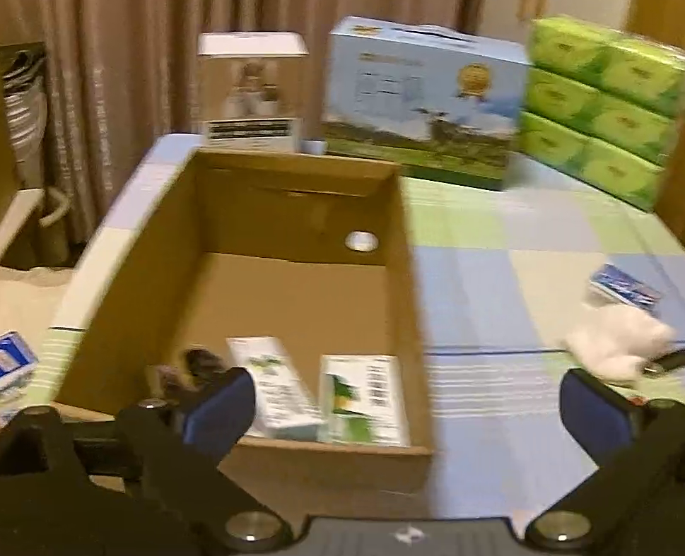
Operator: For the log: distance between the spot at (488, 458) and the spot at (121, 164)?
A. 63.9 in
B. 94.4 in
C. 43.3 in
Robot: A
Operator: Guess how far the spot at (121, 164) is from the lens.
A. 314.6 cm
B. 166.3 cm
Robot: B
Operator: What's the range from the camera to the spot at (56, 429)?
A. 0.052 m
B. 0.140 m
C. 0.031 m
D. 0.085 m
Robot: D
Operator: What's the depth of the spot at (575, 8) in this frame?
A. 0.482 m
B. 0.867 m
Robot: B
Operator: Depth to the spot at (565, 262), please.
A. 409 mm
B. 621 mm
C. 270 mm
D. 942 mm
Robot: B
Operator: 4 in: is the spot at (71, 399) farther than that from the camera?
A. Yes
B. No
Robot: A
